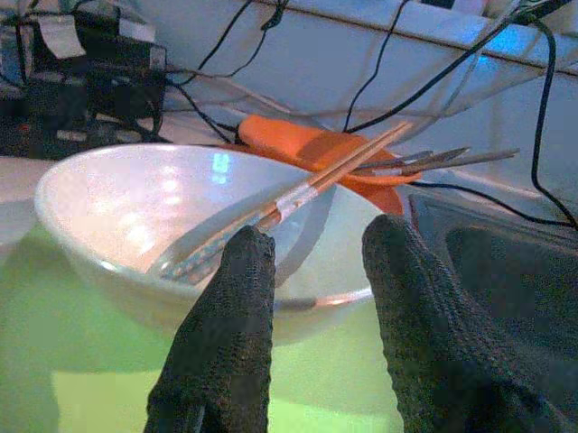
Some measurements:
* **d(the spot at pixel (195,177), the spot at pixel (403,193)) (inches):** 13.5
* **the spot at pixel (355,409) distance from the spot at pixel (472,96) (inches):** 17.9
* **the spot at pixel (269,213) camera distance (inches):** 7.8
